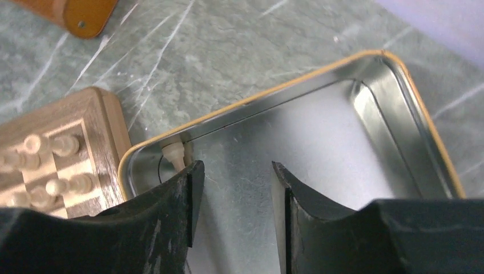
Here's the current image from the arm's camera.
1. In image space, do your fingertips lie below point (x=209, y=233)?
No
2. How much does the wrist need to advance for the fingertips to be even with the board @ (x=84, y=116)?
About 5.6 cm
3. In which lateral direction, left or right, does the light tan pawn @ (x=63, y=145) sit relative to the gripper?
Left
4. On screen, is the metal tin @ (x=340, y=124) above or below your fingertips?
Above
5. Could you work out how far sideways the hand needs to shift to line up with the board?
12.4 cm left
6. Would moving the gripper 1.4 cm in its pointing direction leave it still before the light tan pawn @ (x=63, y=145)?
Yes
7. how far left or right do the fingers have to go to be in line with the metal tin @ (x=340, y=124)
7.8 cm right
